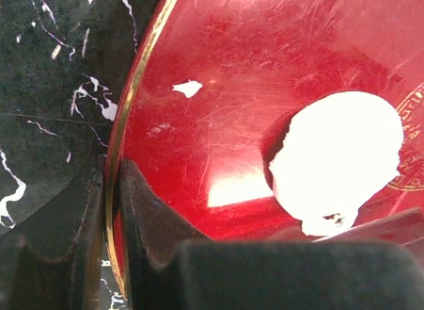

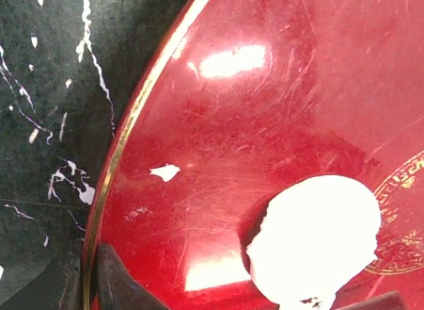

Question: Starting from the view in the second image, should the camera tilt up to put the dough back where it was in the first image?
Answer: No.

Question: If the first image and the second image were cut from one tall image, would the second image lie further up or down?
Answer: Up.

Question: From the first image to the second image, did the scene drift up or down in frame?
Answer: Down.

